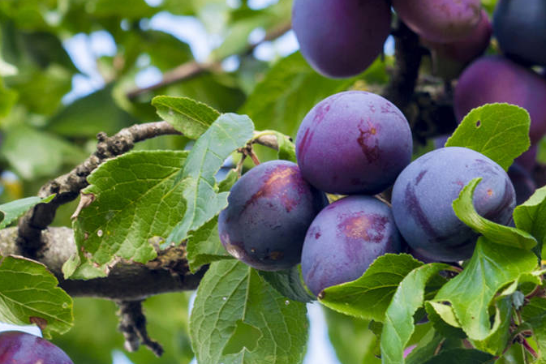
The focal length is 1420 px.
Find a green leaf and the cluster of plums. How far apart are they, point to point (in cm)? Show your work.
Green leaf: at (8, 286), depth ≈ 49.0 cm
Cluster of plums: at (359, 217), depth ≈ 45.7 cm
Offset across the image ≈ 12.2 cm
Depth offset = 49.0 - 45.7 = 3.3 cm
Total distance = √(offset across the image² + depth offset²) = √(12.2² + 3.3²) = 12.6 cm
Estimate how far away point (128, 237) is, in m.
0.475
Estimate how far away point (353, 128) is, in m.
0.469
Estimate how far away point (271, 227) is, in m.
0.465
